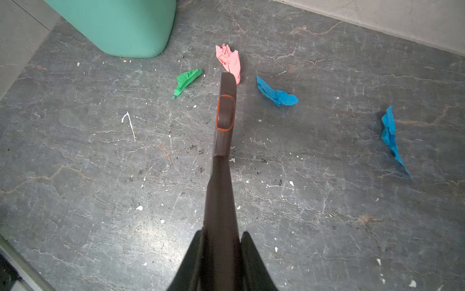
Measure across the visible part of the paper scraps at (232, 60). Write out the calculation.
Physical size ~ 4.0 cm
Endpoints: (223, 67), (238, 56)
Size in the image = sqrt((238 - 223)**2 + (67 - 56)**2) = 19 px
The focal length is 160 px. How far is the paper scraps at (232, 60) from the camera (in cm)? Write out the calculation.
Distance from the camera = focal length * physical size / size in the image = 160 * 4.0 / 19 = 33.7 cm
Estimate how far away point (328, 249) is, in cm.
25.9
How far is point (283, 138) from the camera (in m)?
0.306
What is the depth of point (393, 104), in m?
0.294
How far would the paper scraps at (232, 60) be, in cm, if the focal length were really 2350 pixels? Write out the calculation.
Distance from the camera = focal length * physical size / size in the image = 2350 * 4.0 / 19 = 494.7 cm
